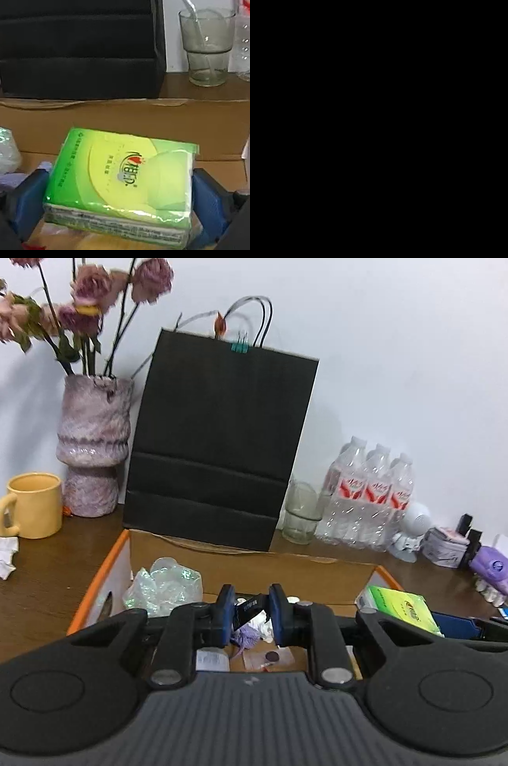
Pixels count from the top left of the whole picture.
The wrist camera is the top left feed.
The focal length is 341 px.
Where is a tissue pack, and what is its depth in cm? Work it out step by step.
Location: (122, 184)
Opposite edges: (51, 177), (192, 197)
Size in pixels = √((192 − 51)² + (197 − 177)²) = 142 px
Real size ≈ 5.6 cm
Distance from the camera = focal length × real size / size in pixels = 341 × 5.6 / 142 = 13.4 cm
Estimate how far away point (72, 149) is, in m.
0.142
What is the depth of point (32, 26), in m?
0.484
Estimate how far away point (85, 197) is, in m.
0.124
